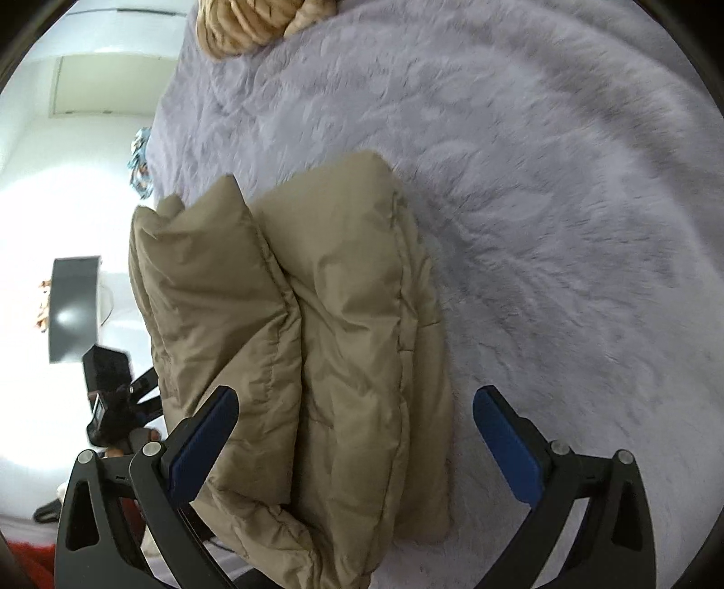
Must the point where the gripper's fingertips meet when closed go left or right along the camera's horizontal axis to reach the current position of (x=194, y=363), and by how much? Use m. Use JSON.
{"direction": "left", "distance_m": 0.100}

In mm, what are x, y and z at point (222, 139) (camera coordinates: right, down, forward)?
(-238, -301, 389)

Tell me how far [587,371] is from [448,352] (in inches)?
2.97

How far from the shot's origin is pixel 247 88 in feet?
1.145

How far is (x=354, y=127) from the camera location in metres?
0.183

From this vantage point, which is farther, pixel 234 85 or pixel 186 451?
pixel 234 85

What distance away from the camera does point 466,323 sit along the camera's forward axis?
0.136 metres

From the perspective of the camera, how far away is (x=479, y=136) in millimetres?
120

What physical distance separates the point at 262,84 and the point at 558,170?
42.5 cm

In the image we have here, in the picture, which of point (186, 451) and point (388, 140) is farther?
point (388, 140)

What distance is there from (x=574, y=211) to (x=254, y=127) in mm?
385

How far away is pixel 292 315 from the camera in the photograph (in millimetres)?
166

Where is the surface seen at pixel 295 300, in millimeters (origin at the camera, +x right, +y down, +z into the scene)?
(-38, -4, 170)

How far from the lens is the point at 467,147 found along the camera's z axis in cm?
12.6

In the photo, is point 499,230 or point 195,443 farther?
point 499,230

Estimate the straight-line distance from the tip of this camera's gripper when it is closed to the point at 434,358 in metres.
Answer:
0.041

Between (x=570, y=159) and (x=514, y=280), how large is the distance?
0.070 meters

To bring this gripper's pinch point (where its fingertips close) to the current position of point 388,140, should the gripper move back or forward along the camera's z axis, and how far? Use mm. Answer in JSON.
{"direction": "forward", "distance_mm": 34}

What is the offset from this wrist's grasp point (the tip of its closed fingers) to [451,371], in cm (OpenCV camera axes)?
(5.1, -0.2, 1.2)

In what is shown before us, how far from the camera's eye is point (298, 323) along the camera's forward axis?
0.164 metres

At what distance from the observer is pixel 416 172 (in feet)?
0.493

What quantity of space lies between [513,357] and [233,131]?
1.588 feet

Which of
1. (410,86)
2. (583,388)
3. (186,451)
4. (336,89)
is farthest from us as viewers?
(336,89)

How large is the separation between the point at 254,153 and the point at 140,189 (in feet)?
4.394

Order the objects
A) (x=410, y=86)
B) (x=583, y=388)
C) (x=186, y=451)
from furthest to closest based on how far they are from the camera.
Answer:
(x=410, y=86) → (x=583, y=388) → (x=186, y=451)

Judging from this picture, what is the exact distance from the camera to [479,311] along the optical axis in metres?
0.130

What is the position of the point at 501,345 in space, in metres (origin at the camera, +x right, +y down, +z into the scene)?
(0.072, 0.019, 0.122)
